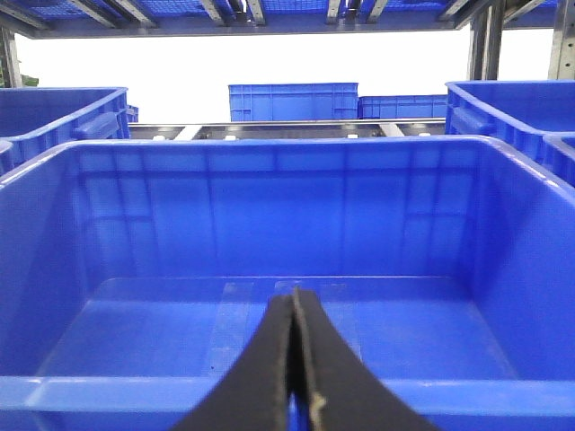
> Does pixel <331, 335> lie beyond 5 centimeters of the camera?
Yes.
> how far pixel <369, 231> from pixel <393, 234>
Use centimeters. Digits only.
2.5
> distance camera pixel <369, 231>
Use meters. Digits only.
0.473
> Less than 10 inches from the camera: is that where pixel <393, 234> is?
No.
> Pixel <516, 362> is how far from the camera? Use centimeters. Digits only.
36.8
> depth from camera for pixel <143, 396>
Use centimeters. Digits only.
16.8
